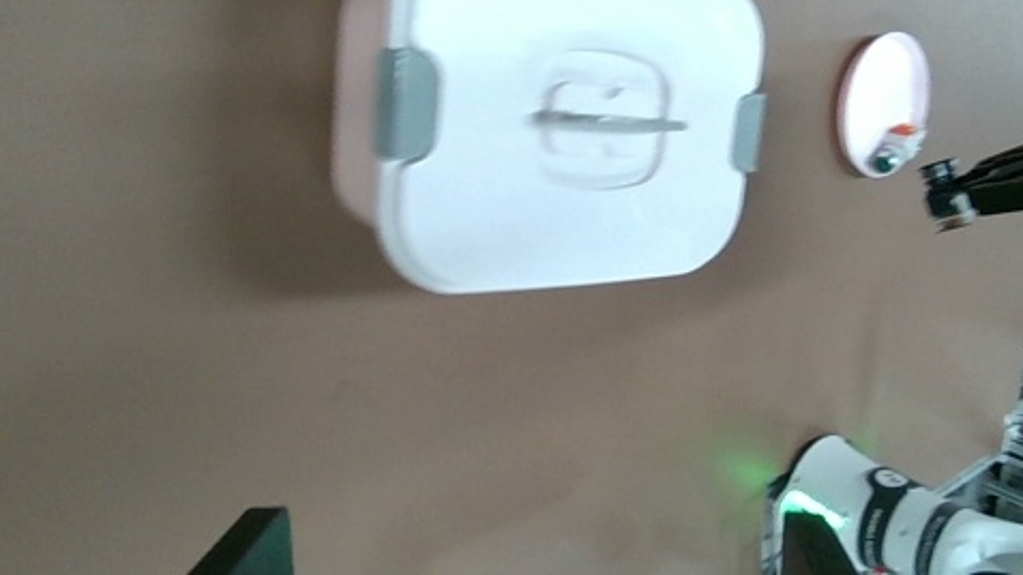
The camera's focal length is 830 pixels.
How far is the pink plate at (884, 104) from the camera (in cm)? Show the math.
True span: about 18.2 cm
Edge pixels: (874, 177), (892, 32)
Span in pixels = sqrt((892 - 874)^2 + (177 - 32)^2) = 146 px
Distance = focal length * true span / span in pixels = 830 * 18.2 / 146 = 103.5 cm
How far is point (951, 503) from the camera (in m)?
1.011
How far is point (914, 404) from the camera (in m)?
1.310
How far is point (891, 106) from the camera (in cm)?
107.4
